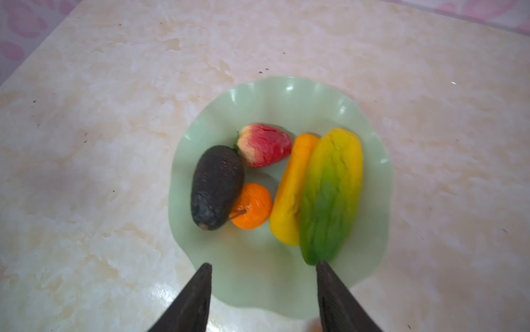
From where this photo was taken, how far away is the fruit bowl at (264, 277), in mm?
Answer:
The fruit bowl at (264, 277) sits about 178 mm away.
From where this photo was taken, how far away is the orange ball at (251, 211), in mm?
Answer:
The orange ball at (251, 211) sits about 198 mm away.
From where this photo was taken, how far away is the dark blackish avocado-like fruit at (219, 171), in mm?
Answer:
The dark blackish avocado-like fruit at (219, 171) sits about 174 mm away.
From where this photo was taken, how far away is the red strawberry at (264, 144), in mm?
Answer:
The red strawberry at (264, 144) sits about 210 mm away.
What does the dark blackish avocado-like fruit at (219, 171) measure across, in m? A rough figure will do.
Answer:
Somewhere near 0.04 m.
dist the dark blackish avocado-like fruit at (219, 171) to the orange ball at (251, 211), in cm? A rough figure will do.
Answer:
Approximately 5 cm.
